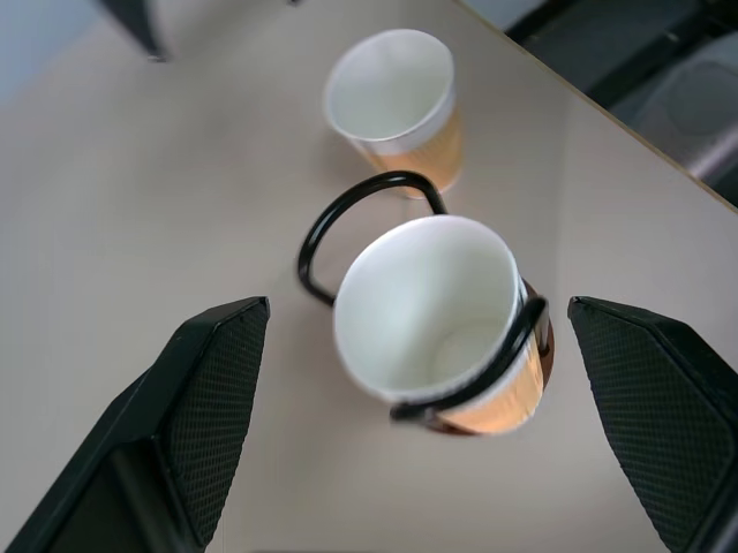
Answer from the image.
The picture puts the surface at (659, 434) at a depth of 0.07m.
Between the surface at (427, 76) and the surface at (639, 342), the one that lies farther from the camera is the surface at (427, 76).
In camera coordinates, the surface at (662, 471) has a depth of 0.07m.
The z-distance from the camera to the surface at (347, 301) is 0.19m.
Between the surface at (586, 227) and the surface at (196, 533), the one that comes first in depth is the surface at (196, 533).
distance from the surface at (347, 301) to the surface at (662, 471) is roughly 0.13m
